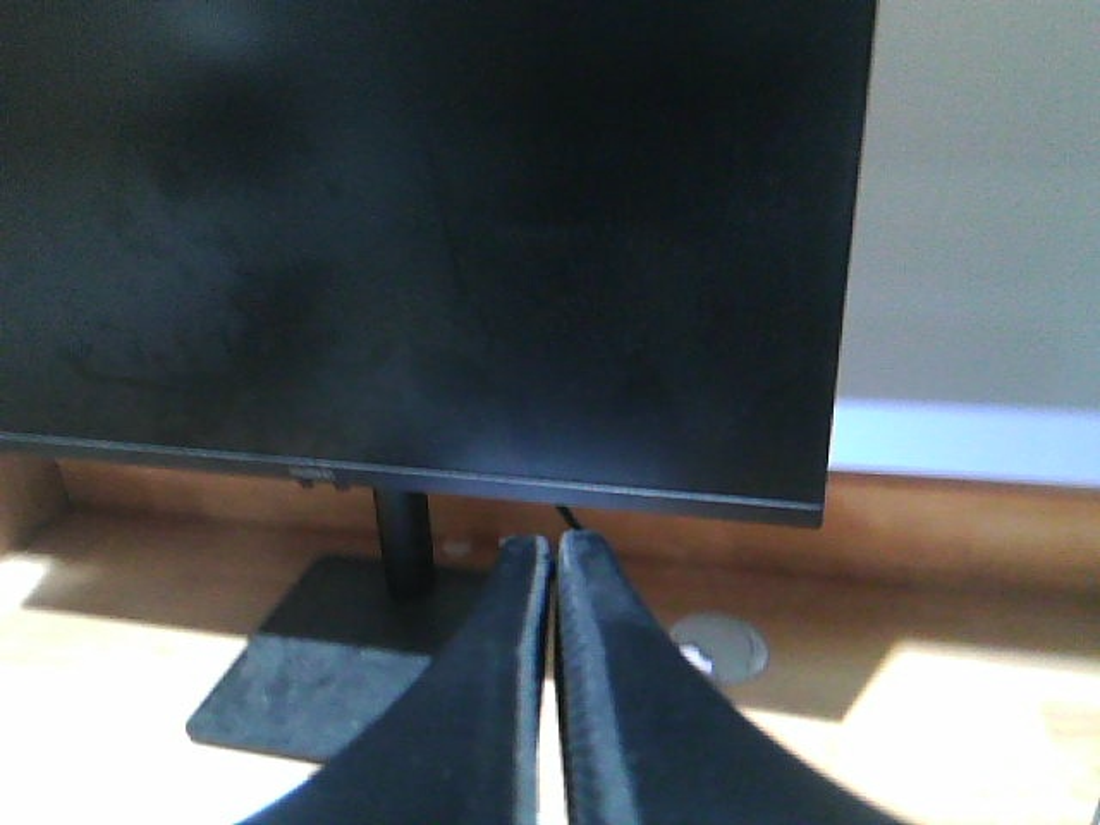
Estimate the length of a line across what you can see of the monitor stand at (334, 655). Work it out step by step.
True size ≈ 17.7 cm
Edge pixels: (254, 749), (431, 543)
Apparent size = sqrt((431 - 254)^2 + (749 - 543)^2) = 272 px
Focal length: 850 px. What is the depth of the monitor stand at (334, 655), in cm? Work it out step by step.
Depth = focal length * true size / apparent size = 850 * 17.7 / 272 = 55.3 cm
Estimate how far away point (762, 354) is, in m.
0.410
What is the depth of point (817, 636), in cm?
57.0
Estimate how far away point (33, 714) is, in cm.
52.9
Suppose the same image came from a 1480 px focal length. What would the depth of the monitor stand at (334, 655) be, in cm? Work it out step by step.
Depth = focal length * true size / apparent size = 1480 * 17.7 / 272 = 96.3 cm
